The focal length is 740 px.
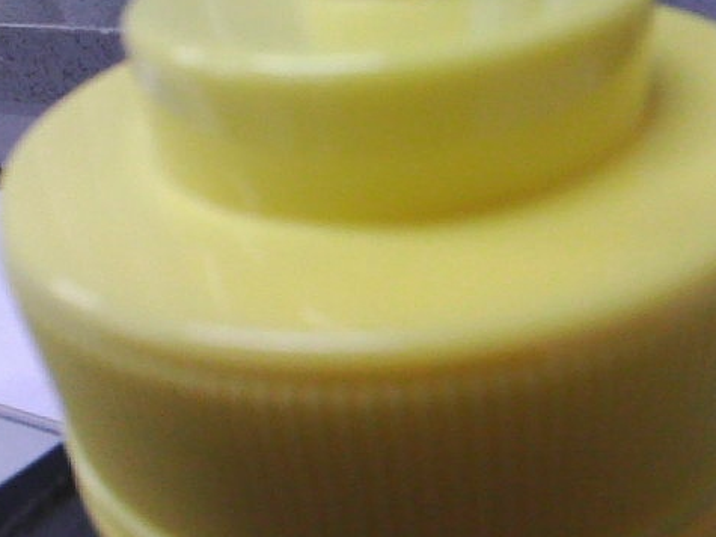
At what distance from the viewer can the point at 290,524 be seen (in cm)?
5.4

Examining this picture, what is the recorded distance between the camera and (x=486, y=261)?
52 mm

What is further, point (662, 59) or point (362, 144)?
point (662, 59)

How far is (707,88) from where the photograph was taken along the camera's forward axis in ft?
0.24

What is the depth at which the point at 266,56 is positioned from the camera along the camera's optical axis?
0.167 ft

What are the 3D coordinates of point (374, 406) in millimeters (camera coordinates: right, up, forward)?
(1, -9, 48)

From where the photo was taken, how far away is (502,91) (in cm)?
5.2

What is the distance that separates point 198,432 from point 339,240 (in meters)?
0.02

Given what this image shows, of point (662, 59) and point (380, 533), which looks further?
point (662, 59)

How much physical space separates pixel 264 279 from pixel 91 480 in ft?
0.09

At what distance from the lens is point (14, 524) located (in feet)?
0.26

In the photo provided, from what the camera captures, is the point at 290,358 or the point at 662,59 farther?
the point at 662,59

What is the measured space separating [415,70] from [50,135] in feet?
0.13

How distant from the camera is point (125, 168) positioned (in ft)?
0.21

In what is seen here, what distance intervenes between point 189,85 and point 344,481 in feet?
0.10

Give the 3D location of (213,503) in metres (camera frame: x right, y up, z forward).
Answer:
(-0.010, -0.017, 0.055)

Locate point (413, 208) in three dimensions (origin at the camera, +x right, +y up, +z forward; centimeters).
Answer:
(0.4, 0.4, 5.4)

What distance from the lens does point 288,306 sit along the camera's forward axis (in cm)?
5.1

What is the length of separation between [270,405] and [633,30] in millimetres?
40

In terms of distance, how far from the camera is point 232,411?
0.05 metres
